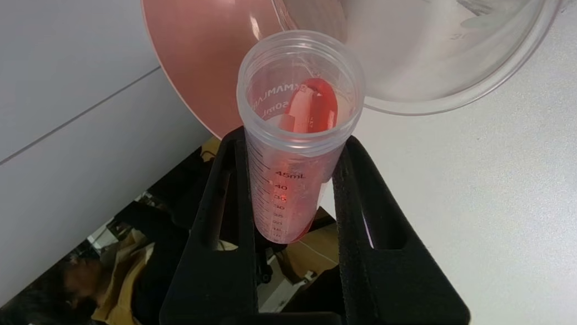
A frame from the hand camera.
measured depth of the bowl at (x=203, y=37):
26.9 centimeters
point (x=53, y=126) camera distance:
34.5 centimeters
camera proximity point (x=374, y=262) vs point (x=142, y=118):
point (x=374, y=262)
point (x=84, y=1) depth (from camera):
27.0 centimeters
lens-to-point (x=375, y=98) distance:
26.5 centimeters
